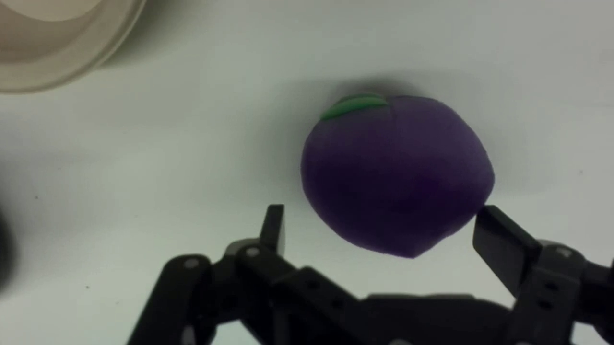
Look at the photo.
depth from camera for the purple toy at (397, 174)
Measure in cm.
13.8 cm.
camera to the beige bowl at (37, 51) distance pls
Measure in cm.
16.2 cm.
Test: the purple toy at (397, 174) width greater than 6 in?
No.
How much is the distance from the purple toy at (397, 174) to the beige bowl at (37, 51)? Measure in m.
0.171 m.
